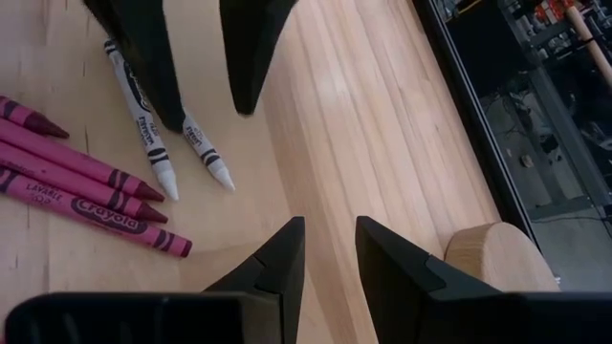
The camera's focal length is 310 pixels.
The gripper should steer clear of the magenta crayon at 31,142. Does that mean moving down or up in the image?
Down.
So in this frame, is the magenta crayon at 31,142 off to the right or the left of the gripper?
Left.
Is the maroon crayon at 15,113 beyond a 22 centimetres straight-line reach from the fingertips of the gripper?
No.
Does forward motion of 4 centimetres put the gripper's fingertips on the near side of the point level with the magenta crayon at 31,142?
No.
